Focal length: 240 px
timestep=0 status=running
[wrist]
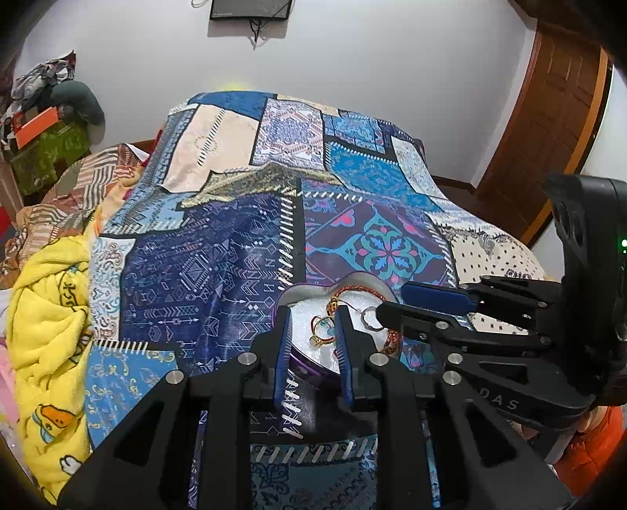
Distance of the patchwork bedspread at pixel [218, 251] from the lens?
Around 20.5 cm

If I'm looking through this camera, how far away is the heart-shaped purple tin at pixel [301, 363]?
Around 14.4 cm

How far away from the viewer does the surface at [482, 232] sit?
Around 34.8 cm

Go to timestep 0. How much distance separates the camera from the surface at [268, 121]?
Around 55.5 cm

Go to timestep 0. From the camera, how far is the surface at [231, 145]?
Around 46.9 cm

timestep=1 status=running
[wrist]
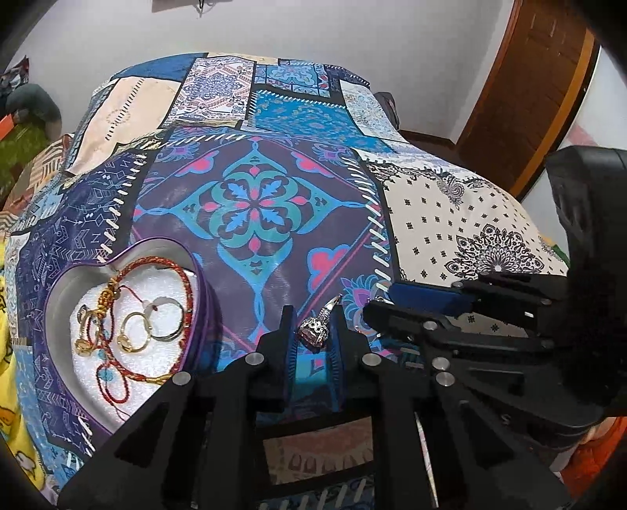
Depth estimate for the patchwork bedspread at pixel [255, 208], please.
Around 15.8 cm

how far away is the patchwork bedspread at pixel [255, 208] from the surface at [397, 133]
Around 47.5 cm

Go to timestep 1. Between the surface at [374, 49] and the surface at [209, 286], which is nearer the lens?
The surface at [209, 286]

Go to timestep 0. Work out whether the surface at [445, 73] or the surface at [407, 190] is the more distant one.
The surface at [445, 73]

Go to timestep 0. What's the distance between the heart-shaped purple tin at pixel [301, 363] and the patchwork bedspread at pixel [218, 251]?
Around 12.3 cm

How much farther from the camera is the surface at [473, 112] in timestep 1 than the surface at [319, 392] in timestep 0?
125.8 cm

